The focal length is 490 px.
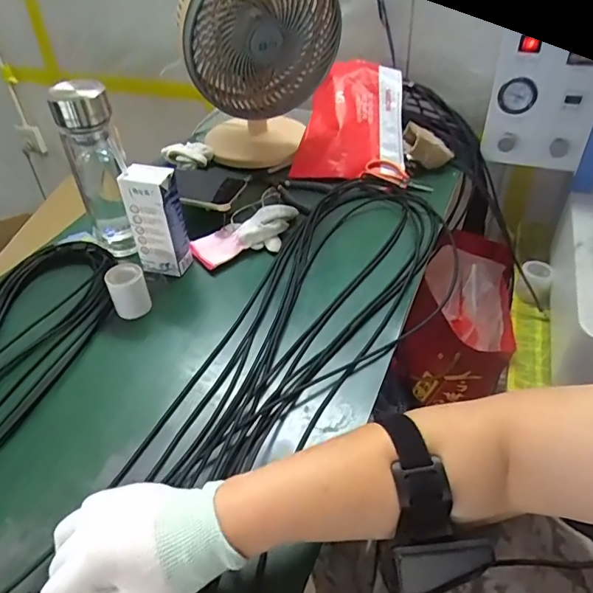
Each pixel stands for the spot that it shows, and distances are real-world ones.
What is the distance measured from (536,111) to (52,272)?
754 millimetres

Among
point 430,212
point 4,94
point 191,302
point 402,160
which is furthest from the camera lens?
point 4,94

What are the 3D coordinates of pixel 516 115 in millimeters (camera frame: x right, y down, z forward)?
(358, -294, 803)

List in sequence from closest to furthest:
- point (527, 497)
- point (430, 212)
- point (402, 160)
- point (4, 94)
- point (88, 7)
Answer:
1. point (527, 497)
2. point (430, 212)
3. point (402, 160)
4. point (88, 7)
5. point (4, 94)

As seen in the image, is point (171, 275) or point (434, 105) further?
point (434, 105)

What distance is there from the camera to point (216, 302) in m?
0.59

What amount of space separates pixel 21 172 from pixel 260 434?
1633mm

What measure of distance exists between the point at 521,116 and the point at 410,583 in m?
0.75

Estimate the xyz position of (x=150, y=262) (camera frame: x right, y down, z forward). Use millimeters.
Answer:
(-182, -42, 619)

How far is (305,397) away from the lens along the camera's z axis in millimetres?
480

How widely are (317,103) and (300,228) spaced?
30.5 cm

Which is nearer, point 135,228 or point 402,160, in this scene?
point 135,228

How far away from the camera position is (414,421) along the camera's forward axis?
35.6 cm

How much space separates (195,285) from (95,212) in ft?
0.56

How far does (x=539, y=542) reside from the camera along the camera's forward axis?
0.36 m

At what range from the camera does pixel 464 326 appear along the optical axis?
0.79 m

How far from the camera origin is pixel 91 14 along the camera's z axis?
129.1 centimetres

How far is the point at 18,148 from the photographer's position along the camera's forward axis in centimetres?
160.8

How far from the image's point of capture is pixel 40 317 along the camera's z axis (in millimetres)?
581

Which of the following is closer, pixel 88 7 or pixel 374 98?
pixel 374 98

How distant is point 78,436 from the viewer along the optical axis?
45.1 centimetres

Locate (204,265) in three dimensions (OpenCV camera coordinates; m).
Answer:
(-0.118, -0.040, 0.636)

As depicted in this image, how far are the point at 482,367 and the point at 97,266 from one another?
0.56 metres
